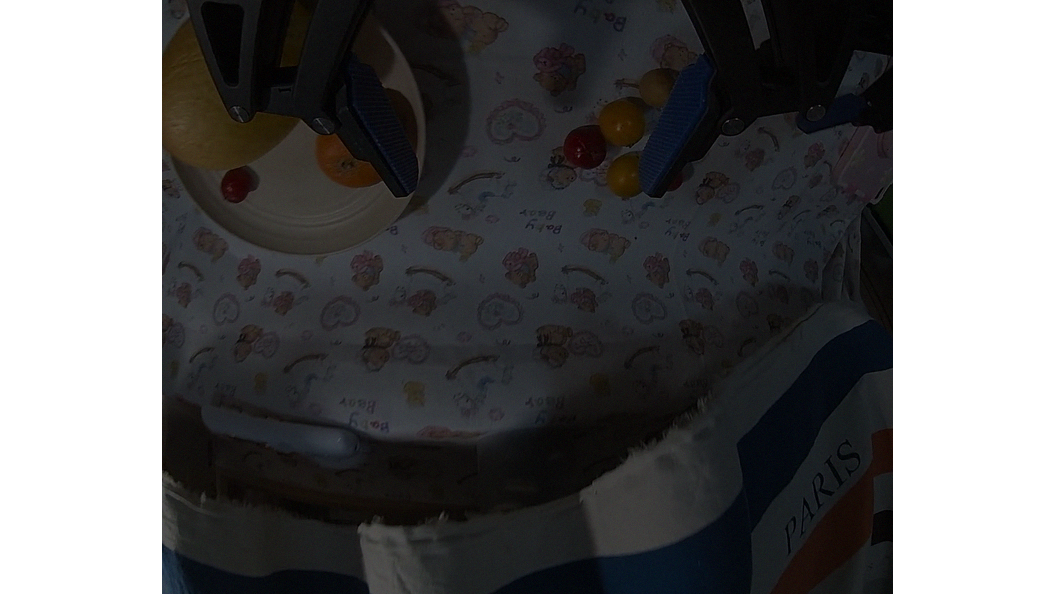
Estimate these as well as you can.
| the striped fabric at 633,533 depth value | 11.4 cm |
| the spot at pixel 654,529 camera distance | 10.7 cm |
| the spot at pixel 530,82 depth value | 15.4 cm |
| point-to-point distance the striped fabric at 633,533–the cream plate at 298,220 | 28.7 cm |
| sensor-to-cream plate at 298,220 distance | 19.7 cm |
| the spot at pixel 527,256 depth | 27.3 cm |
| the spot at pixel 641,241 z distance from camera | 28.4 cm |
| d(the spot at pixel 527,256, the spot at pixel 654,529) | 22.1 cm |
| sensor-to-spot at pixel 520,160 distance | 20.1 cm |
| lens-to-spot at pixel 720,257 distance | 30.7 cm |
